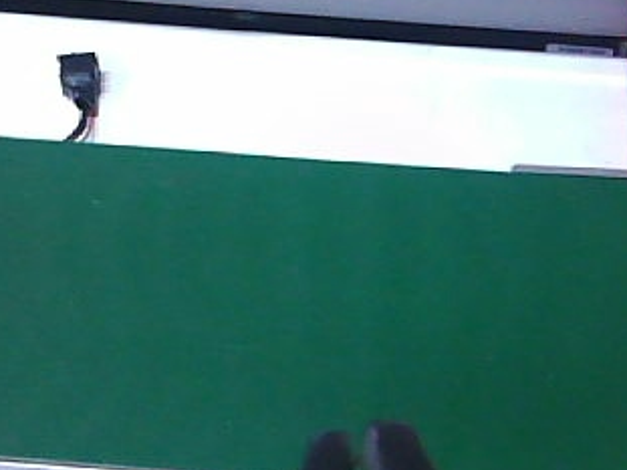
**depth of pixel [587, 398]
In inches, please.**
13.1 in.

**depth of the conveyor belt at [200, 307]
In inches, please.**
14.2 in.

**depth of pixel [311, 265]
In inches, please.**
14.7 in.

